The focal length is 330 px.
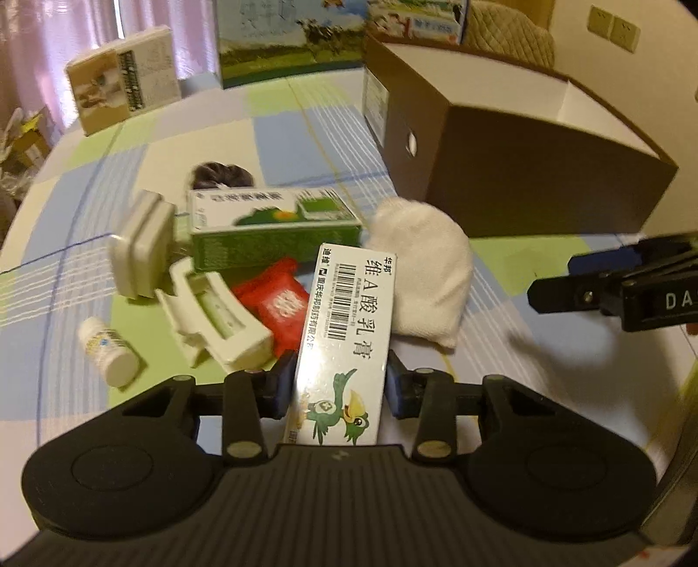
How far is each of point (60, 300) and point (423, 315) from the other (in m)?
0.291

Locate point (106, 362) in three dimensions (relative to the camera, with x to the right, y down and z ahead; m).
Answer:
(-0.139, 0.050, 0.153)

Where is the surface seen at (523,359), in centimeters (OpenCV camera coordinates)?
(12.7, 5.7, 19.5)

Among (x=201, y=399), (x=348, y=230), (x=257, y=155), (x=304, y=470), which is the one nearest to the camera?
(x=304, y=470)

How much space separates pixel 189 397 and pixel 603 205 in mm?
371

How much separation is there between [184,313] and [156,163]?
0.811 ft

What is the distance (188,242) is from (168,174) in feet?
0.395

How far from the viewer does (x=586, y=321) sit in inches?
8.47

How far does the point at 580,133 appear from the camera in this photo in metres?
0.180

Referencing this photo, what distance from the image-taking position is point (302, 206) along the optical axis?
0.726ft

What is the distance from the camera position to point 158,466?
0.049m

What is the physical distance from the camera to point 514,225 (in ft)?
0.848

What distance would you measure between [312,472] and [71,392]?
21.6 centimetres

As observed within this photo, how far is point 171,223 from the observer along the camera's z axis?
0.684 feet

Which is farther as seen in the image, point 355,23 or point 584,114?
point 355,23

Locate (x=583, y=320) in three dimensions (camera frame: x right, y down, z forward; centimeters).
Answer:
(20.4, 3.6, 21.6)

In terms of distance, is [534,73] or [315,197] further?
[534,73]

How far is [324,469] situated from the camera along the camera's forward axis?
5.5 cm

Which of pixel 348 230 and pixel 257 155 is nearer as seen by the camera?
pixel 348 230

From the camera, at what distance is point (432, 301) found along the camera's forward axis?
0.613 ft

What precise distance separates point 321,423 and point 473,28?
852 mm

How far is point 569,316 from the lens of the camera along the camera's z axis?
0.716ft

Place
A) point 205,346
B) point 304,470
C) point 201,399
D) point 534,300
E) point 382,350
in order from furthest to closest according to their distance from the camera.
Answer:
point 205,346 > point 534,300 > point 382,350 > point 201,399 > point 304,470
